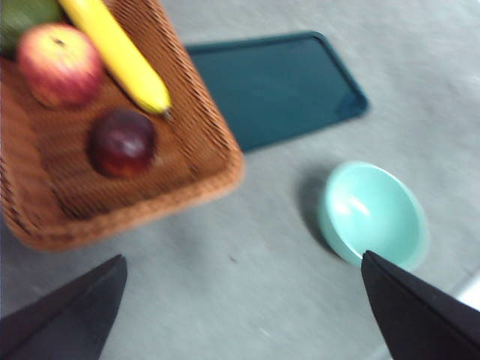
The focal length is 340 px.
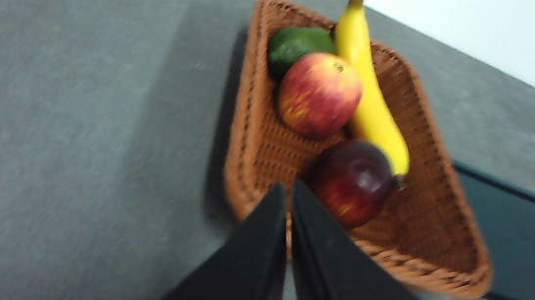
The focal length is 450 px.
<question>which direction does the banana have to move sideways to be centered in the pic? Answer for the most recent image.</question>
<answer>left</answer>
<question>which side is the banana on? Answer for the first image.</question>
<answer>left</answer>
